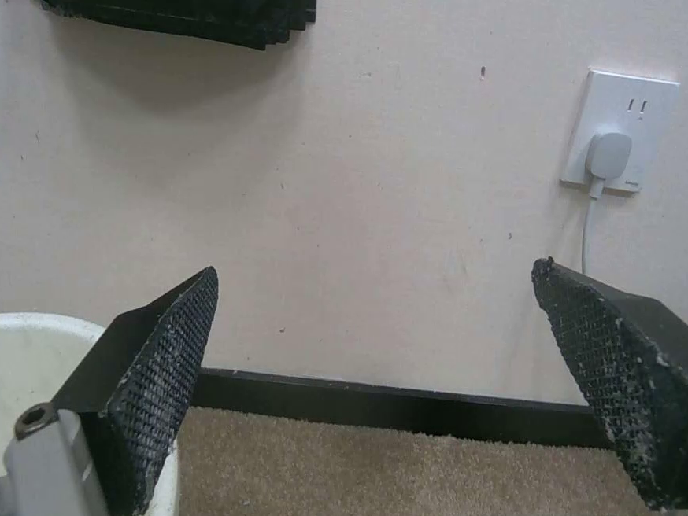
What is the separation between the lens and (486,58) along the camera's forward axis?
388 millimetres

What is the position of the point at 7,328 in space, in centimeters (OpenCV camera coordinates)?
(-23.3, 3.7, 26.1)

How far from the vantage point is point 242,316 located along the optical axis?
1.672ft

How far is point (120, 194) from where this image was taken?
17.82 inches

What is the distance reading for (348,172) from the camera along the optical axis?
435 mm

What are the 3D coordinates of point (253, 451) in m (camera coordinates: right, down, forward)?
(-0.122, 0.195, 0.506)

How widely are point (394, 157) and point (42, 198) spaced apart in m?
0.423

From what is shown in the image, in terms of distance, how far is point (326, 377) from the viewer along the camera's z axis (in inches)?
21.37

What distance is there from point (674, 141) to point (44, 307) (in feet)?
2.573

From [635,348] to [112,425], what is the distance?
107mm

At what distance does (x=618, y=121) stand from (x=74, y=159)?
1.978ft

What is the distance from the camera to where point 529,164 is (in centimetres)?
42.6

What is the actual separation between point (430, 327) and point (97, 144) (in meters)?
0.436

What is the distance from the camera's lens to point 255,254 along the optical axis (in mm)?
476

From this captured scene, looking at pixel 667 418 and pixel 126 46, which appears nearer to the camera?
pixel 667 418

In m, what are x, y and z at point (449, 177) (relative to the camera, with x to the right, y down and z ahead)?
(0.119, -0.068, 0.434)

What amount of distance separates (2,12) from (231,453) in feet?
1.453

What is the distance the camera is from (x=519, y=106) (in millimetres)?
403

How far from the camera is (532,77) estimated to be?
39.3 centimetres

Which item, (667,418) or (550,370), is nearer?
(667,418)

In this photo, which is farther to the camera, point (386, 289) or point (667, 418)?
point (386, 289)
